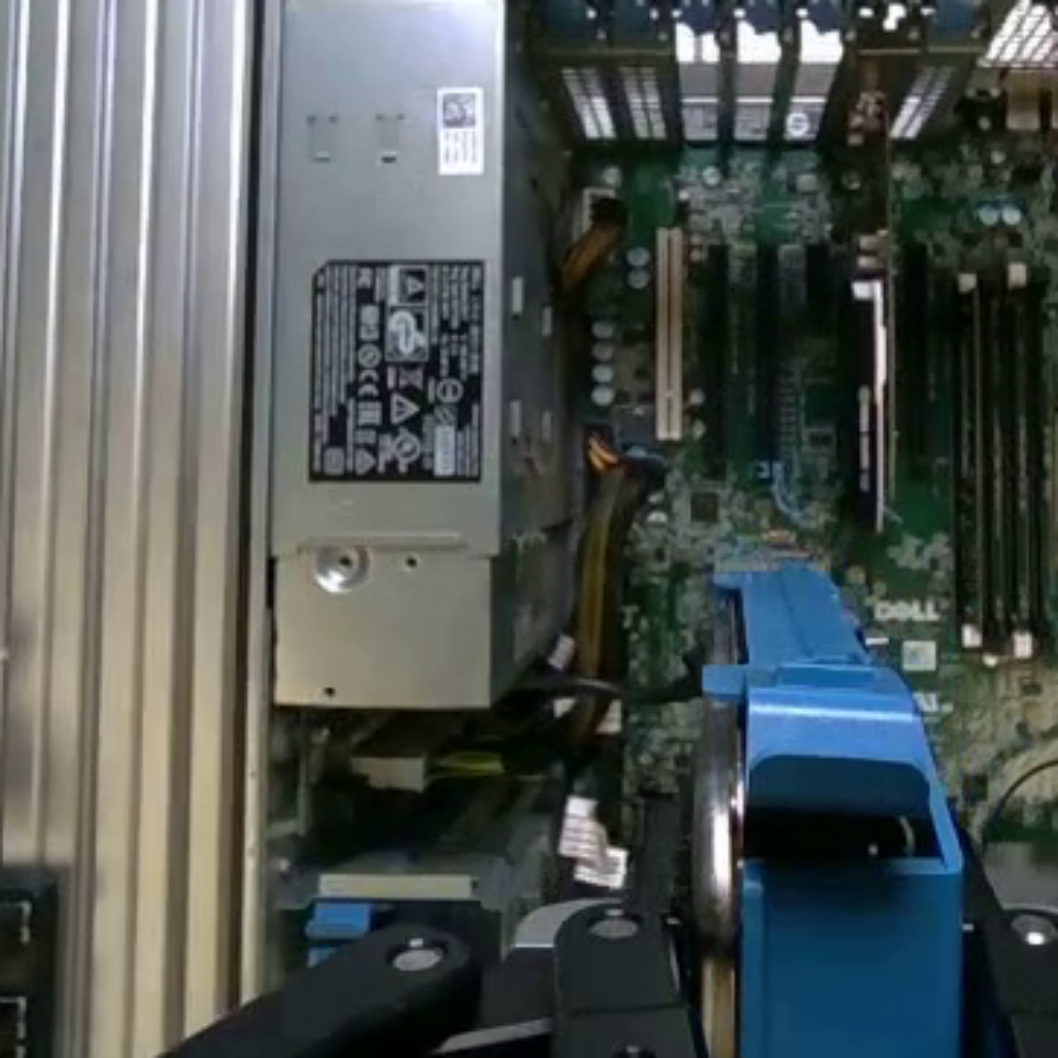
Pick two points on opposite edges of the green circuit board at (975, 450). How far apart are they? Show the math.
Physical size ≈ 28.9 cm
Edges: (954, 140), (1002, 835)
Size in pixels = sqrt((1002 - 954)^2 + (835 - 140)^2) = 697 px
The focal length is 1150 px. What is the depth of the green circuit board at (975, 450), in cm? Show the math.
Depth = focal length * physical size / size in pixels = 1150 * 28.9 / 697 = 47.7 cm
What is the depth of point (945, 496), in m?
0.477
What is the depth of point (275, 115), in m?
0.335
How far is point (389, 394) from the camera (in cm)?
33.3
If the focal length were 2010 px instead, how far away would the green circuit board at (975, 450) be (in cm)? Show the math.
Depth = focal length * physical size / size in pixels = 2010 * 28.9 / 697 = 83.3 cm
